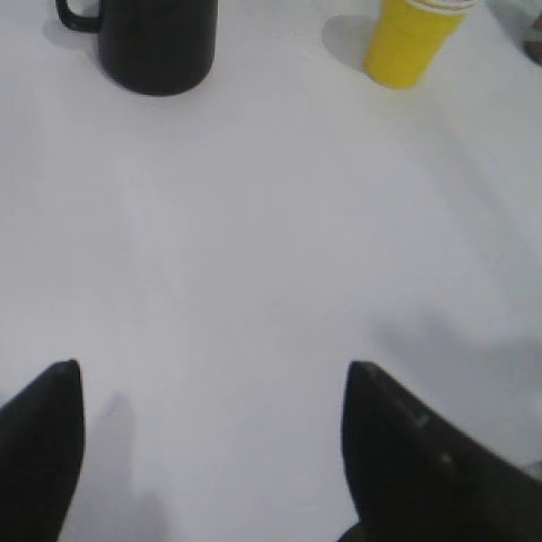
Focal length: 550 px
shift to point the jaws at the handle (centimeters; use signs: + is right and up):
[-9, 8]
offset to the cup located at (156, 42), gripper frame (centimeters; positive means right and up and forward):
[-3, 7, 31]
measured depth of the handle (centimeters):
41
